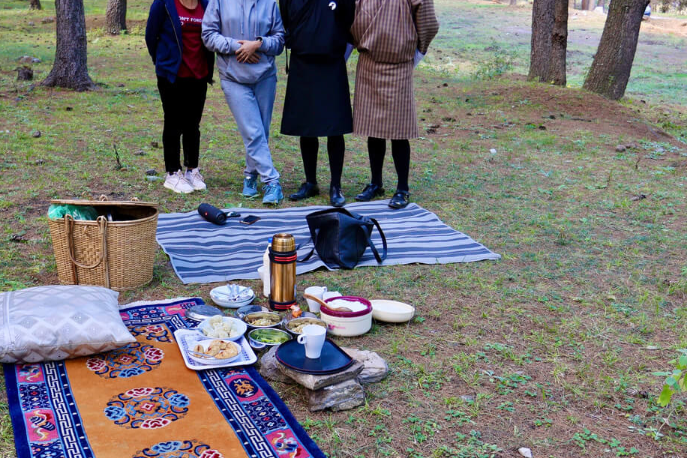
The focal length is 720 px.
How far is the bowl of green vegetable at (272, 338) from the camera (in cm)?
359.1
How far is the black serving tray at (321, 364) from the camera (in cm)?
318.8
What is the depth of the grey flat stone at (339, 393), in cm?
306.6
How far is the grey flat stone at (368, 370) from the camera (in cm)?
329.1
